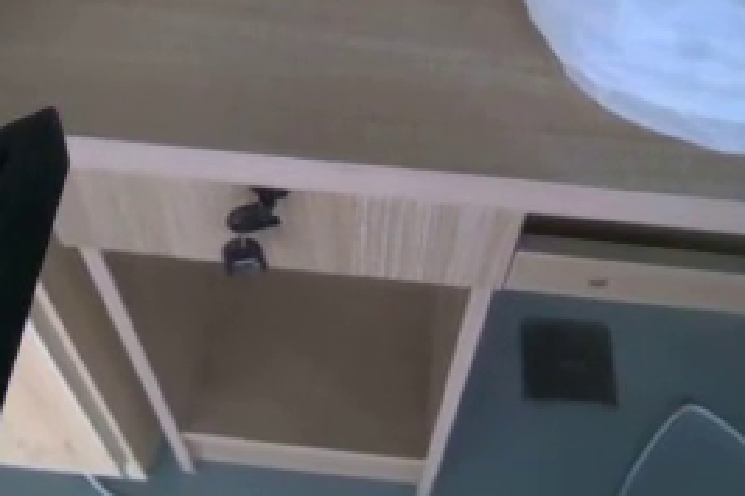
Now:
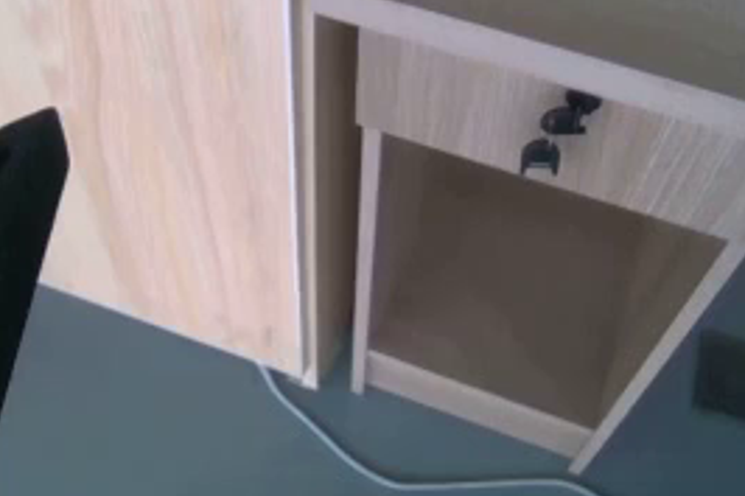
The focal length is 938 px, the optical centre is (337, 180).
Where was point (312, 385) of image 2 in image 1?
[139, 477]
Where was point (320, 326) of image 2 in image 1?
[123, 424]
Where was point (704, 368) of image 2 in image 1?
[529, 358]
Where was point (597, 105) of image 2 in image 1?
[285, 194]
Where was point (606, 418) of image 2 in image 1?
[431, 446]
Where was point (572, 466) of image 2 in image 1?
[418, 492]
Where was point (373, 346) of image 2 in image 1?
[187, 428]
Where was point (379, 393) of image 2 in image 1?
[214, 466]
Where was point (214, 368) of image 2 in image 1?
[32, 484]
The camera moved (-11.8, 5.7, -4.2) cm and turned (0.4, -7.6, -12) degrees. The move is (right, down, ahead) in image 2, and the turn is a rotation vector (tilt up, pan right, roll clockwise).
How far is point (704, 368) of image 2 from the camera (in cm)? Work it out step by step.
Same point in image 1: (529, 358)
Lens distortion: small
With the camera's turn undone = (529, 358) rotated by (-0.4, 7.6, 12) degrees = (618, 422)
Shift in x = 618 - 704 = -86 px
Pixels from centre = 618 - 337 = 281 px
Depth = (focal length * move right - pixels from centre * move ahead) / shift = (938 * (-11.8) - 281 * (-4.2)) / (-86) = (-11068.4 - (-1180.2)) / (-86) = -9888.2 / (-86) = 115.0 cm
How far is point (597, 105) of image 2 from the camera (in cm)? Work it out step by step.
Same point in image 1: (285, 194)
Lens distortion: small
With the camera's turn undone = (285, 194) rotated by (-0.4, 7.6, 12) degrees = (406, 202)
Shift in x = 406 - 597 = -191 px
Pixels from centre = 406 - 337 = 69 px
Depth = (focal length * move right - pixels from centre * move ahead) / shift = (938 * (-11.8) - 69 * (-4.2)) / (-191) = (-11068.4 - (-289.8)) / (-191) = -10778.6 / (-191) = 56.4 cm
